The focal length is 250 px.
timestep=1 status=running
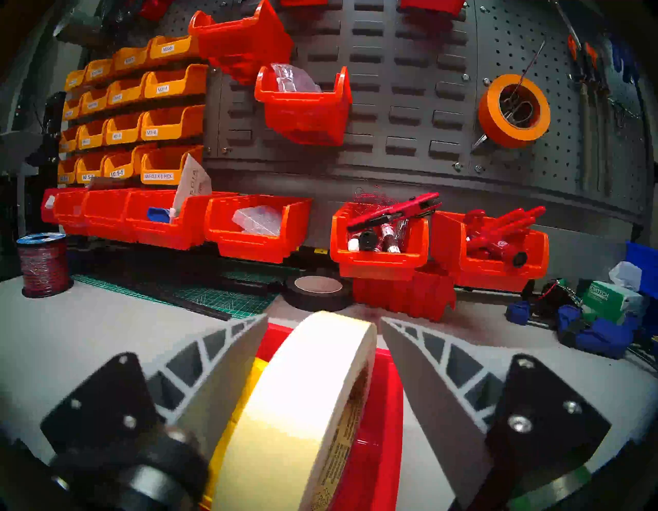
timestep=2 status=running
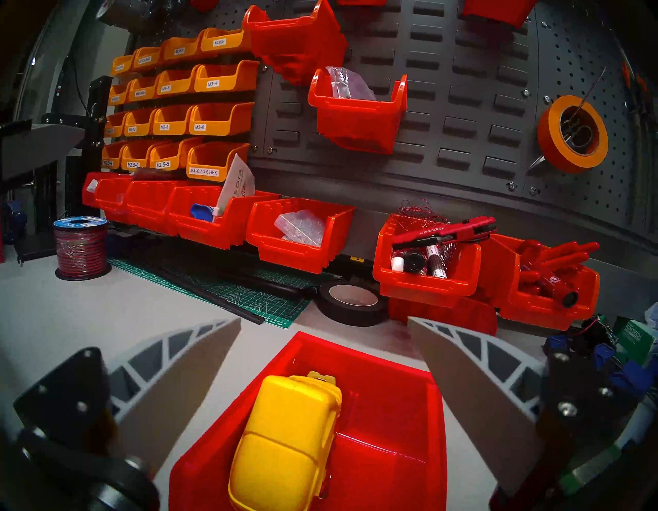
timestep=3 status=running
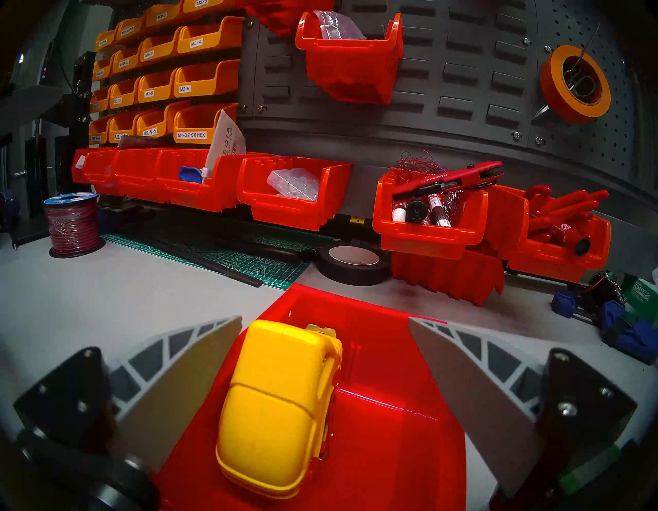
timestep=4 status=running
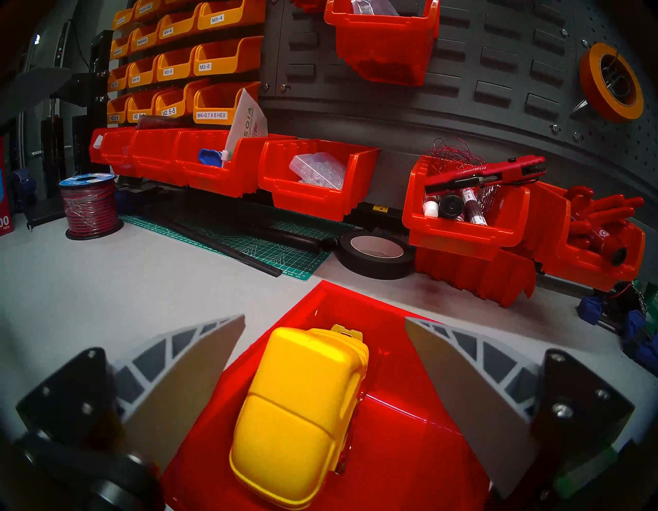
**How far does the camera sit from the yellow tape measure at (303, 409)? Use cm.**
7.9

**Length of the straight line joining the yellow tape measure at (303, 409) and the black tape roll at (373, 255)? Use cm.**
27.2

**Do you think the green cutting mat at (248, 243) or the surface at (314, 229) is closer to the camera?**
green cutting mat at (248, 243)

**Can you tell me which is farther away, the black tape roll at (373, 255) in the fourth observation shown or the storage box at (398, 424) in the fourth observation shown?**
black tape roll

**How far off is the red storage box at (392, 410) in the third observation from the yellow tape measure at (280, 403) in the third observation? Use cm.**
11.9

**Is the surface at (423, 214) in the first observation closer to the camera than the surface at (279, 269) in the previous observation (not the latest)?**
Yes

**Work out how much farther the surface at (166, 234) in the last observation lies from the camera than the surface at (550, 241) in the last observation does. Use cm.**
17.8

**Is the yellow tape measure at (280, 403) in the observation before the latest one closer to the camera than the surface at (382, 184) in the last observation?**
Yes

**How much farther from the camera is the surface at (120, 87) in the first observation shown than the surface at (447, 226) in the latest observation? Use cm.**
18.6

